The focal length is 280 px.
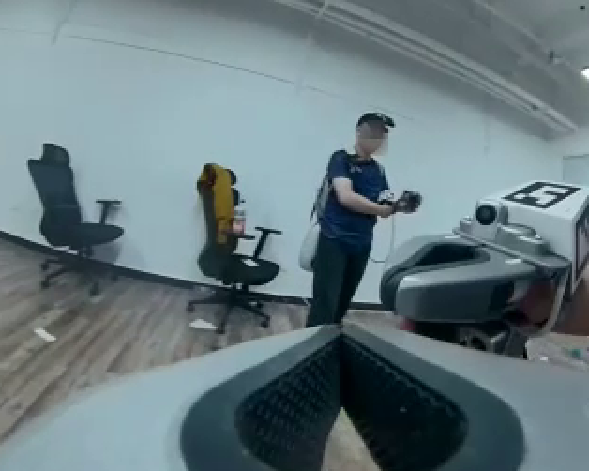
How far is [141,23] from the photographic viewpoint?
2.219m

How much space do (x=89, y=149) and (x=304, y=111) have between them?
2128 mm

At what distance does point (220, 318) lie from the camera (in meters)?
2.278

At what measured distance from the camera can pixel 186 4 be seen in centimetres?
224.7

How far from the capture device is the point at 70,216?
2.062 metres

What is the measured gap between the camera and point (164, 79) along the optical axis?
2.359 metres

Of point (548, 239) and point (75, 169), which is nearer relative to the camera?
point (548, 239)

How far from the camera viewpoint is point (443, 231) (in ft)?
9.837

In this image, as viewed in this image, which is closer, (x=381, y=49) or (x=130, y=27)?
(x=130, y=27)

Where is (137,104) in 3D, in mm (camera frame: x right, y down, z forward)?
(-1517, -1182, 2361)

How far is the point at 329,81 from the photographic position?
2583mm

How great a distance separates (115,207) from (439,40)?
387.9 cm

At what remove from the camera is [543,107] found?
243.2cm

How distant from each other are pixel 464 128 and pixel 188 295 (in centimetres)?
352.4

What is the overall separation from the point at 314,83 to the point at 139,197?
2.018 metres

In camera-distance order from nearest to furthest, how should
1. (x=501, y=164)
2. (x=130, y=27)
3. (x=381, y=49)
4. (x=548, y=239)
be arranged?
(x=548, y=239)
(x=130, y=27)
(x=381, y=49)
(x=501, y=164)

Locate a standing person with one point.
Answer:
(359, 212)

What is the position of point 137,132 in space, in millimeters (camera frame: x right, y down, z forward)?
(-1490, -914, 2404)
